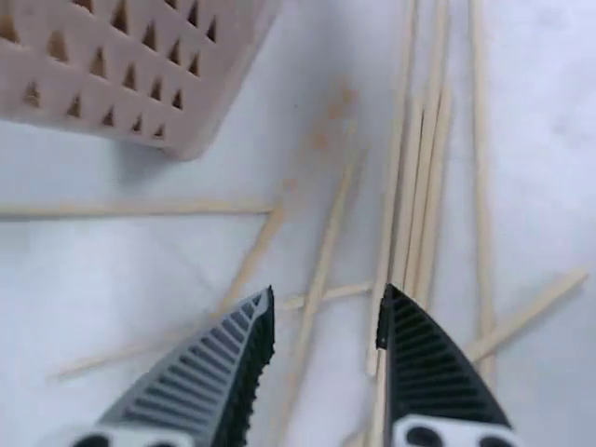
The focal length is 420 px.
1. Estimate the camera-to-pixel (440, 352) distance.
around 9.9 cm
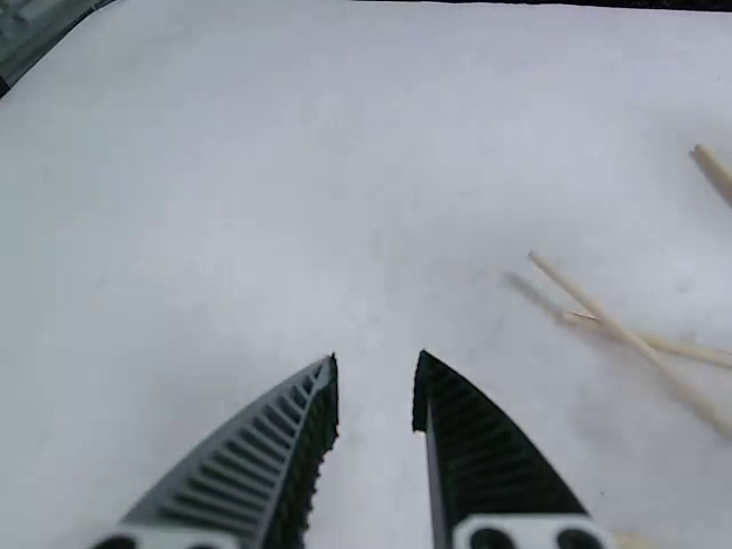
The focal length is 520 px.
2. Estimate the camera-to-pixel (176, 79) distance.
around 41.1 cm
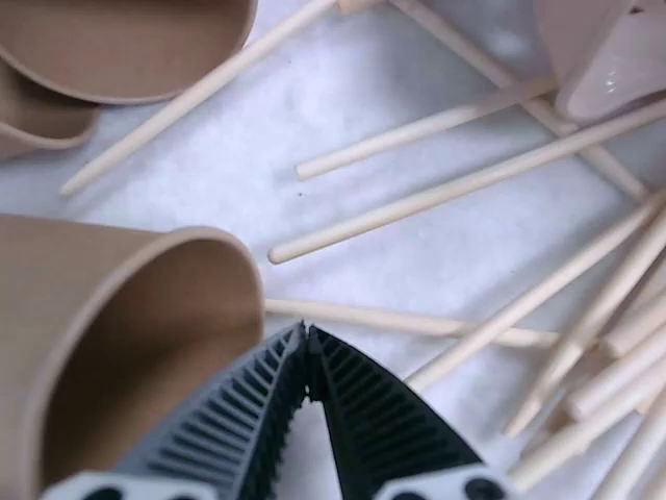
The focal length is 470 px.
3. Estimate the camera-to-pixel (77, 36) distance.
around 15.3 cm
